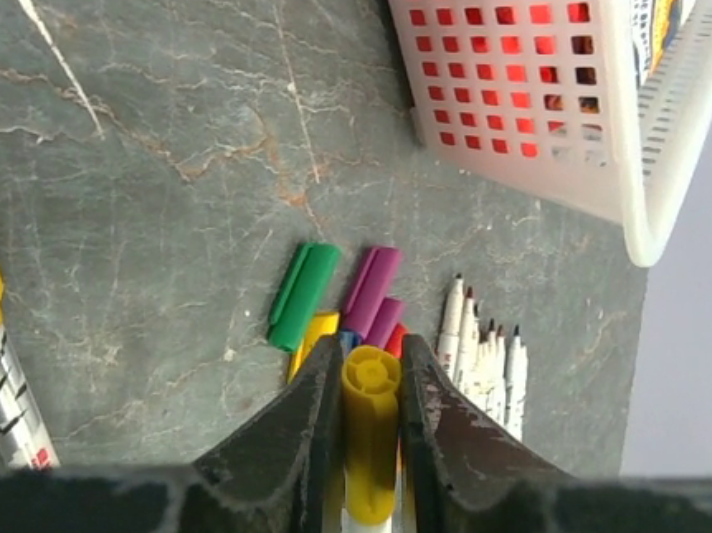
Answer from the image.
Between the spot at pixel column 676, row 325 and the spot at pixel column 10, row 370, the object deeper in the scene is the spot at pixel column 676, row 325.
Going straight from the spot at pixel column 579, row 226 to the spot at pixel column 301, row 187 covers 338 mm.
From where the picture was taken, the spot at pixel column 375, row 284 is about 261 mm away.
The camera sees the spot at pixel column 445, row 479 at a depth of 70 mm.
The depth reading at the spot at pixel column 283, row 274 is 230 mm.
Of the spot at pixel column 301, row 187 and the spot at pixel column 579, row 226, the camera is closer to the spot at pixel column 301, row 187.
